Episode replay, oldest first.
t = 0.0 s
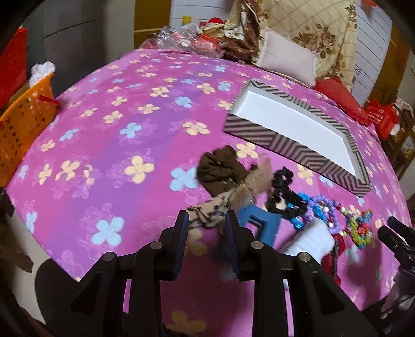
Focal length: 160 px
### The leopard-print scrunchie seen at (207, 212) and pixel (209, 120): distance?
0.188 m

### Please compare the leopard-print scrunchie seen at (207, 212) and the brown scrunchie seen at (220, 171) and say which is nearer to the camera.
the leopard-print scrunchie

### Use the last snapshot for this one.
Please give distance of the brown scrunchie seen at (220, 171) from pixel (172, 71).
0.433 m

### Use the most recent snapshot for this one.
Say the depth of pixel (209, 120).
0.276 m

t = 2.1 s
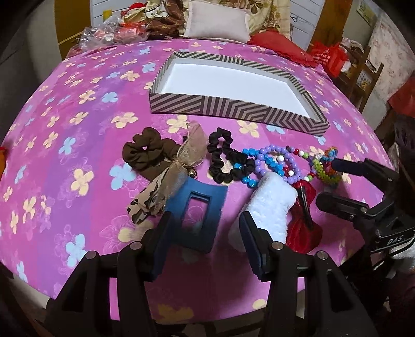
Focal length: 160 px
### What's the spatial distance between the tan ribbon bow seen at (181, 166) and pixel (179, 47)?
0.537 m

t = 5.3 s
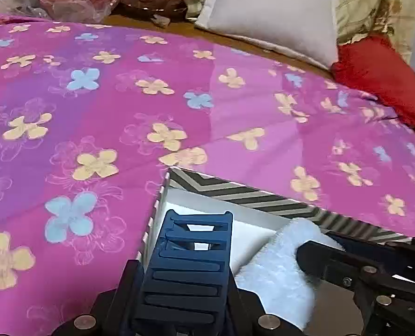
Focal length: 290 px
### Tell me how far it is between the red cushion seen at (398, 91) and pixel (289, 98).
0.425 m

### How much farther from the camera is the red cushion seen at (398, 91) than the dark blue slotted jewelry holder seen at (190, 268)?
0.489 m

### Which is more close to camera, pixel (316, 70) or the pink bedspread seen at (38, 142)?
the pink bedspread seen at (38, 142)

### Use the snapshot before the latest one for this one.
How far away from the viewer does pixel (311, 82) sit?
0.453 m

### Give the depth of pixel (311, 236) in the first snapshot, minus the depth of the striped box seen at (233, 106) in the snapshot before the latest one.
-0.096 m

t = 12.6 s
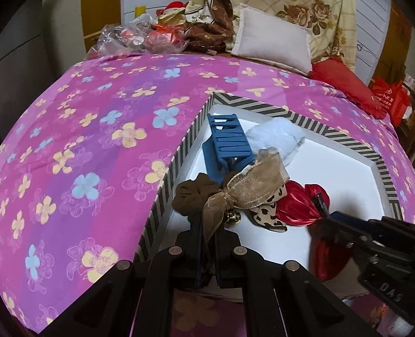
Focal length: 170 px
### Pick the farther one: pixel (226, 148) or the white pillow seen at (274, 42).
the white pillow seen at (274, 42)

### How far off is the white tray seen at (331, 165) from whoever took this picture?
0.199 m

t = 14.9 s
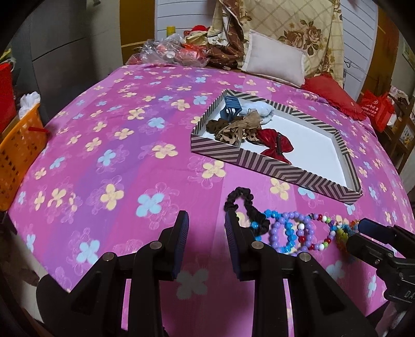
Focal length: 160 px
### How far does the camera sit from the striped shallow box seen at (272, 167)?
0.225 m

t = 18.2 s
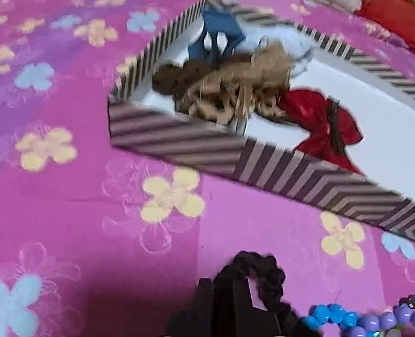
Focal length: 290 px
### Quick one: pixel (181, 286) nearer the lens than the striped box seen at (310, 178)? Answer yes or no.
yes

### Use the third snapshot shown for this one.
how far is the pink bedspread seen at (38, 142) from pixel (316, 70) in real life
0.682 m

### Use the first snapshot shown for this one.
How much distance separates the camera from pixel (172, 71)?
0.428 m

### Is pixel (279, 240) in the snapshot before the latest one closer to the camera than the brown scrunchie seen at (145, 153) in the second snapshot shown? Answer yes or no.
no

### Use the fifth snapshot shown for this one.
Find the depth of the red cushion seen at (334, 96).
0.568 m

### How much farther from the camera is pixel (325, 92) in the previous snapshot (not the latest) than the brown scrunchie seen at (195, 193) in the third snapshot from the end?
0.472 m

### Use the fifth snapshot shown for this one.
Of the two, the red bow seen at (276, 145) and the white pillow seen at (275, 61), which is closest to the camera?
the red bow

